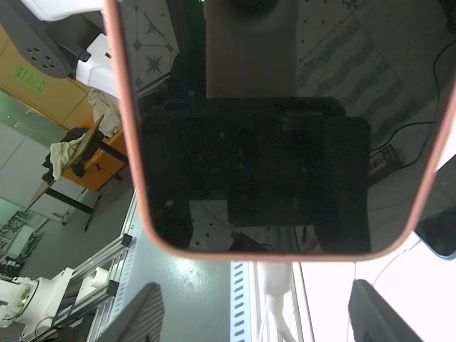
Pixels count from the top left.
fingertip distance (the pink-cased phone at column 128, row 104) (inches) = 3
